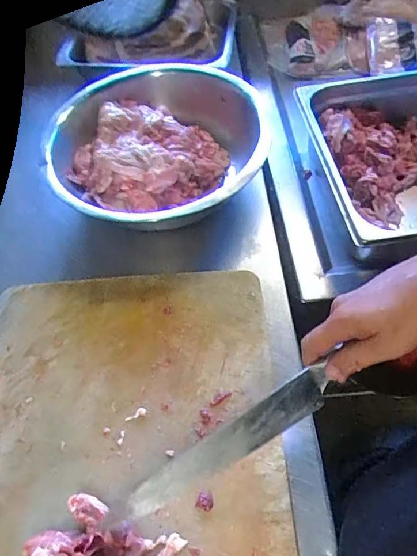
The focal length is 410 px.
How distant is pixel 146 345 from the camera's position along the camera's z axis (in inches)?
19.63

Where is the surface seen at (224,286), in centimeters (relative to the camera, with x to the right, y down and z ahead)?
(2.1, 1.1, 53.8)

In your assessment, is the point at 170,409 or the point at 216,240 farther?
the point at 216,240

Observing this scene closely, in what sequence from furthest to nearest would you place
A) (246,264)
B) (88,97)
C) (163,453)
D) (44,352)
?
(88,97), (246,264), (44,352), (163,453)

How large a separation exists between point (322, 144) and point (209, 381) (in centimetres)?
36.6

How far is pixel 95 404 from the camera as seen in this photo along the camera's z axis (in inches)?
18.02

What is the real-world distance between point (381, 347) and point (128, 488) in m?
0.280

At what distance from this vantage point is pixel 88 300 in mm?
535

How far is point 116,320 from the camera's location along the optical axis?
51.9cm

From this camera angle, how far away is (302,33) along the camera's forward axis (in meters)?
0.893

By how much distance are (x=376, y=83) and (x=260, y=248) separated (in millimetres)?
349

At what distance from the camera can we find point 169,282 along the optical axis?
1.783ft

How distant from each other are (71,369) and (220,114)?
0.453 m

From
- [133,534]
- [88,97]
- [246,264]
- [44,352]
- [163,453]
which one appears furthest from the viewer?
[88,97]

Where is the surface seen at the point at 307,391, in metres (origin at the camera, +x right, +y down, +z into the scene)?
(0.093, 0.106, 0.386)

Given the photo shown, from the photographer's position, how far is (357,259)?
1.907 ft

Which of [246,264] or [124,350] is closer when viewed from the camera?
[124,350]

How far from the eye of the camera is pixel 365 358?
349mm

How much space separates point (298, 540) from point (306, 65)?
2.742ft

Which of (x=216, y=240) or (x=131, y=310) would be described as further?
(x=216, y=240)

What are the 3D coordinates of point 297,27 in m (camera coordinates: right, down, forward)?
(0.199, -0.558, 0.917)

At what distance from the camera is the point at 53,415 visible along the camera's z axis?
0.456 meters

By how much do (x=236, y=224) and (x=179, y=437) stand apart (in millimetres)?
302
